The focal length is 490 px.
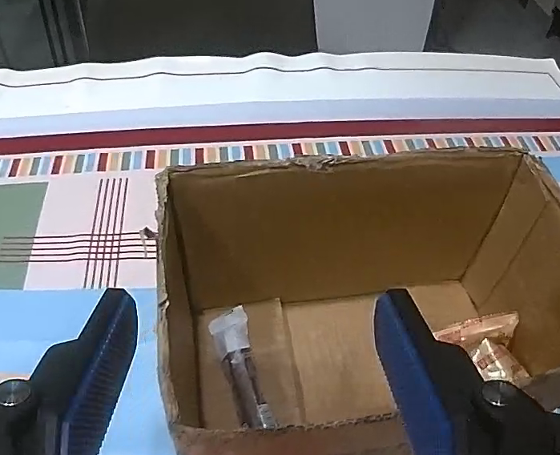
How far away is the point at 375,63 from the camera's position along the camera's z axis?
598 mm

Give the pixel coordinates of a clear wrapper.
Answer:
(242,369)

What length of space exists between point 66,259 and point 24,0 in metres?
1.291

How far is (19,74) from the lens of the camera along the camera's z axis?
21.82 inches

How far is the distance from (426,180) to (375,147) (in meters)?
0.213

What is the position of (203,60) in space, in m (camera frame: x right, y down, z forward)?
(-0.095, -0.206, 0.581)

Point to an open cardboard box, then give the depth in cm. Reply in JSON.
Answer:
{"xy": [374, 193], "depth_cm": 29.3}

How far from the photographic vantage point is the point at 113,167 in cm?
46.1

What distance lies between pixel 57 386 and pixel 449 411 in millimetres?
73

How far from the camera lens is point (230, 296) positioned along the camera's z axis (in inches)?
13.93

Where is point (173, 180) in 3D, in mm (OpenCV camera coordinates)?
(-57, -25, 260)

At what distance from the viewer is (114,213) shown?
424 mm

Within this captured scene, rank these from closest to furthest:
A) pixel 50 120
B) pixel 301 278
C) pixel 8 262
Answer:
pixel 301 278
pixel 8 262
pixel 50 120

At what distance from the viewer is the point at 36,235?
403mm

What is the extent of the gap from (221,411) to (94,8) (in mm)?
699

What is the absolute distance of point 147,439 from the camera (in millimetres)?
305

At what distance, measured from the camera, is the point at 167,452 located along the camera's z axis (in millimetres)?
301

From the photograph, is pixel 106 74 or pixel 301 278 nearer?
pixel 301 278

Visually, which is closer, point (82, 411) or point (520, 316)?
point (82, 411)
